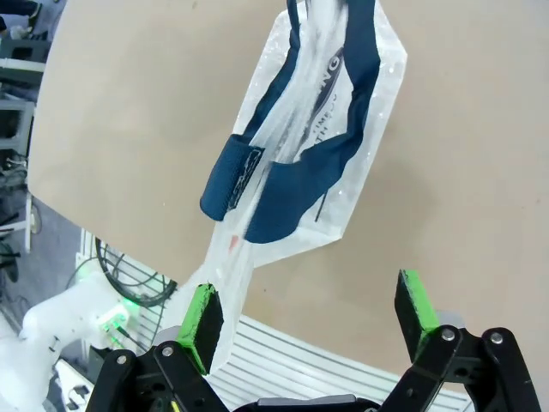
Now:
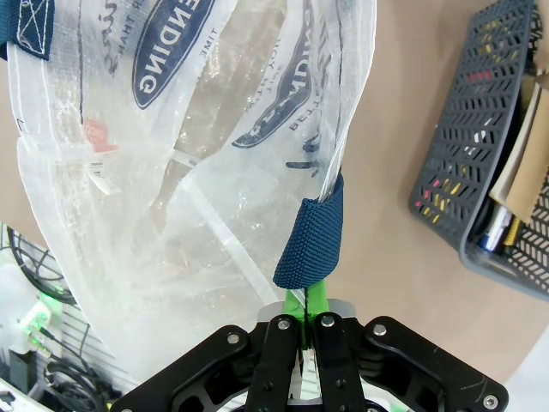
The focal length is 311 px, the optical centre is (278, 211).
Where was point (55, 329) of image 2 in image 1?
[132, 330]
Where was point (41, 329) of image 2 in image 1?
[119, 328]
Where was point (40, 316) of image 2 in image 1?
[119, 317]
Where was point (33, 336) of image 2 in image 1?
[111, 334]
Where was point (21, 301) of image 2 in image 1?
[102, 302]
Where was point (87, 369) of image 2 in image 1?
hidden
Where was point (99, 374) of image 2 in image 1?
hidden
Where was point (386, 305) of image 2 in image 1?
hidden
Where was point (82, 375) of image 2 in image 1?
hidden
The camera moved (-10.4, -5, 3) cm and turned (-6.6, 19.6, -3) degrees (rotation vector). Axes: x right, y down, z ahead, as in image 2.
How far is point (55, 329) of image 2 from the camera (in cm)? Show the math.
Match in image 1: (132, 330)
Lens distortion: too large to triangulate
Depth: about 48.6 cm
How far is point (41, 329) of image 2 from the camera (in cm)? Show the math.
Match in image 1: (119, 328)
Lens distortion: too large to triangulate
Depth: about 43.8 cm
